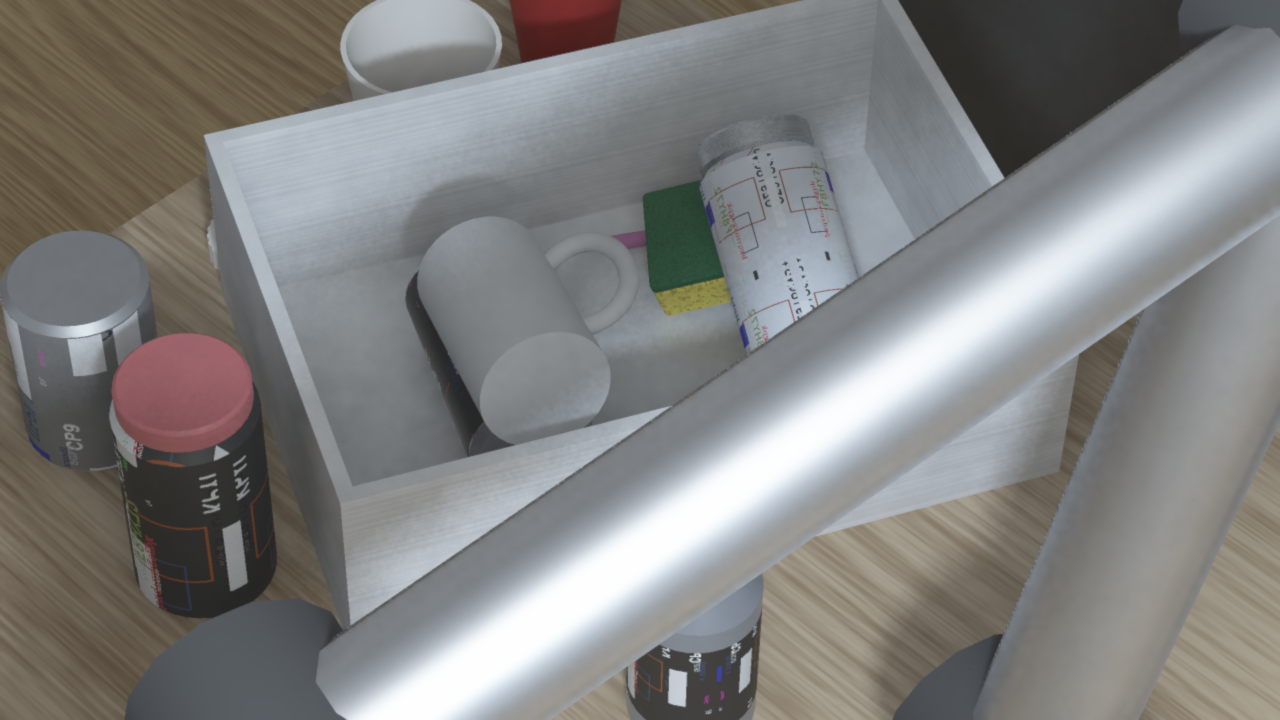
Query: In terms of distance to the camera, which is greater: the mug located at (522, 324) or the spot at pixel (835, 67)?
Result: The spot at pixel (835, 67), it's more distant.
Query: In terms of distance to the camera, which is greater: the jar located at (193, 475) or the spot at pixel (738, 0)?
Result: The spot at pixel (738, 0), it's more distant.
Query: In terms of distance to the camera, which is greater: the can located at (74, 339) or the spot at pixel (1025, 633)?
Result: The can located at (74, 339), it's more distant.
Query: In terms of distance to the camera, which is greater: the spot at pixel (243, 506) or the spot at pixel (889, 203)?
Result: The spot at pixel (889, 203), it's more distant.
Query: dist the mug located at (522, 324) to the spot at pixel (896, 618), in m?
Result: It's about 0.25 m.
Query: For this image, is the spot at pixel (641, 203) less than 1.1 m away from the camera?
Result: No.
